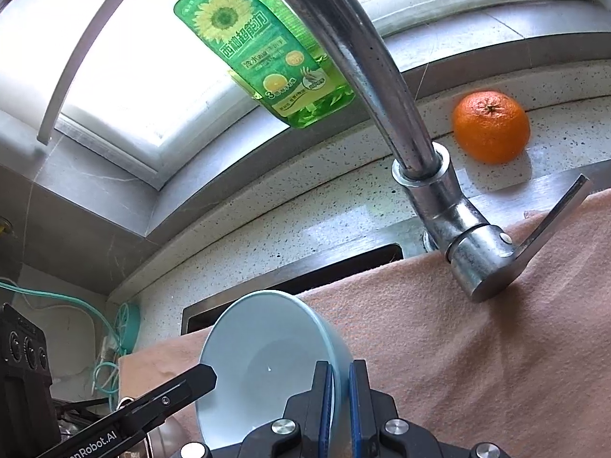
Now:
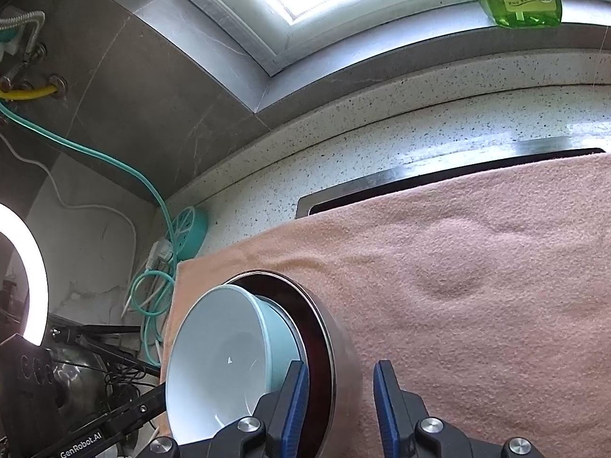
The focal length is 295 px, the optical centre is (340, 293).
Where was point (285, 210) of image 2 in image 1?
[177, 317]
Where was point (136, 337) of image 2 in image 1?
[107, 407]
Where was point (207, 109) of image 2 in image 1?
[112, 238]
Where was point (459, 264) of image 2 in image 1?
hidden
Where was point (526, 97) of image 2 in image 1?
[341, 188]
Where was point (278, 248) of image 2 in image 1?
[163, 359]
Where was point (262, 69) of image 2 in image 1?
[150, 186]
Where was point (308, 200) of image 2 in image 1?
[187, 312]
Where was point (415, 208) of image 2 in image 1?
hidden
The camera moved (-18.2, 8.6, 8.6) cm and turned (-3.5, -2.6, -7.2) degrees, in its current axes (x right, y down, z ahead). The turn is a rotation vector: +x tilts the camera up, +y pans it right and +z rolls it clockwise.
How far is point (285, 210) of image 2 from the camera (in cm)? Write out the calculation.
Same point in image 1: (177, 317)
Lens distortion: too large to triangulate
Depth ≈ 36.3 cm
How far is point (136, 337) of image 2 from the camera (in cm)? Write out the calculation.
Same point in image 1: (107, 407)
Lens distortion: too large to triangulate
Depth ≈ 47.3 cm
